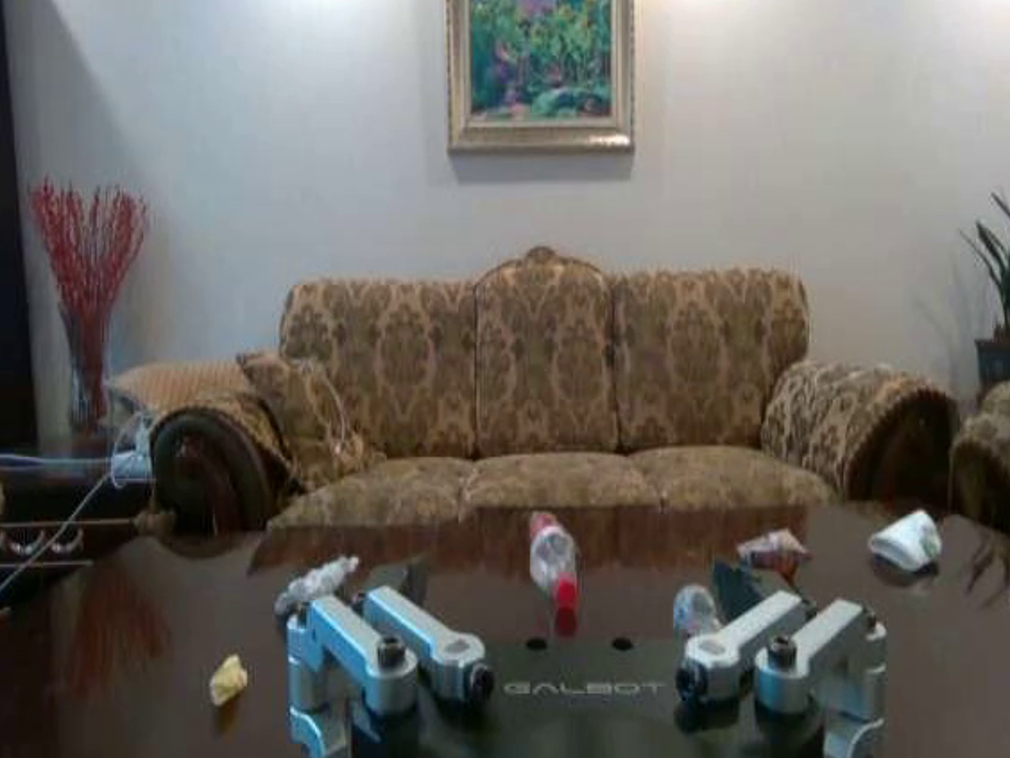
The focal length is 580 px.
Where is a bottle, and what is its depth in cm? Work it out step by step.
Position in the image: (559, 558)
Edge pixels: (530, 560), (575, 560)
Size in pixels = 575 − 530 = 45 px
Actual size ≈ 6.9 cm
Depth = focal length × actual size ÷ size in pixels = 580 × 6.9 ÷ 45 = 88.9 cm
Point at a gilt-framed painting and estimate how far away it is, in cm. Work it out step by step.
Position in the image: (539, 13)
Edge pixels: (448, 45), (633, 45)
Size in pixels = 633 − 448 = 185 px
Actual size ≈ 78.3 cm
Depth = focal length × actual size ÷ size in pixels = 580 × 78.3 ÷ 185 = 245.5 cm
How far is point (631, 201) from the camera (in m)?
2.536
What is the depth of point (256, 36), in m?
2.441
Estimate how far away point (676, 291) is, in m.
2.254
